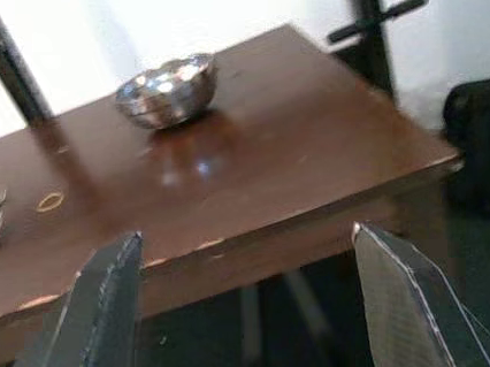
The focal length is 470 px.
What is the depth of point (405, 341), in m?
0.083
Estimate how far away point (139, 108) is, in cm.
59.5
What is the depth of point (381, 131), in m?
0.427
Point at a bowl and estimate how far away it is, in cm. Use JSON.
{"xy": [166, 97], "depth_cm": 58.5}
